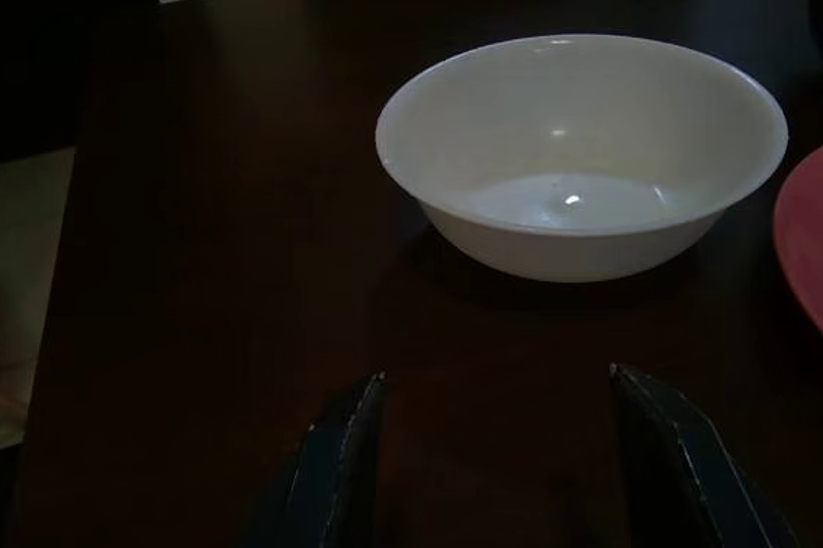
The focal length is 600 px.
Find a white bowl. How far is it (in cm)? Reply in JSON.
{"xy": [584, 148], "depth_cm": 27.9}
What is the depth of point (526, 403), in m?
0.201
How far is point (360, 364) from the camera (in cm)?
22.0
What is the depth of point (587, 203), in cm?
25.9
